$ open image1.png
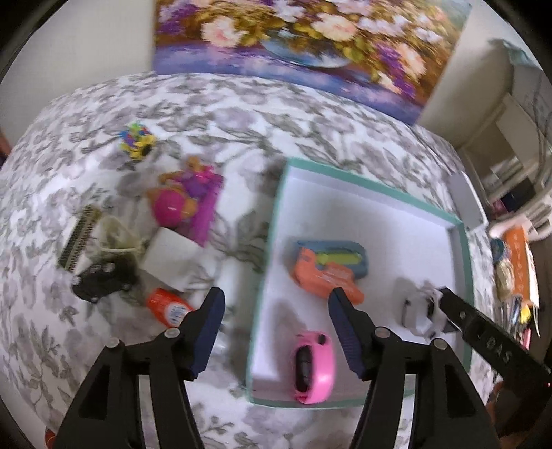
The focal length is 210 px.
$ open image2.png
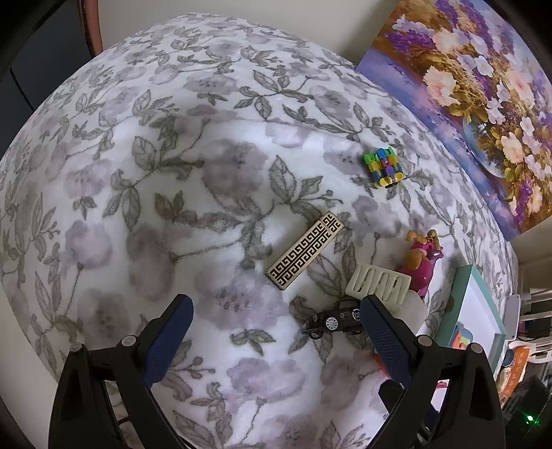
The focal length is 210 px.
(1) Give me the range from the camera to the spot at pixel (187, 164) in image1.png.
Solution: Approx. 22.1 cm.
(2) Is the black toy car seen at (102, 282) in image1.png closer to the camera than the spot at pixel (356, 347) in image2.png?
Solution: Yes.
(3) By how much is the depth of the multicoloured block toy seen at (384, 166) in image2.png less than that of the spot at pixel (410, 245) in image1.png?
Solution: 3.5 cm.
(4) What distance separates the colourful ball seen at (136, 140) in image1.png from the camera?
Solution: Approx. 18.9 cm.
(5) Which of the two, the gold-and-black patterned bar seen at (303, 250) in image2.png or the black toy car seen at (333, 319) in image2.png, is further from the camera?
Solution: The gold-and-black patterned bar.
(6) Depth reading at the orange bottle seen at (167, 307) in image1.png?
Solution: Approx. 14.7 cm.
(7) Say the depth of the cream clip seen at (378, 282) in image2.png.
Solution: Approx. 15.1 cm.
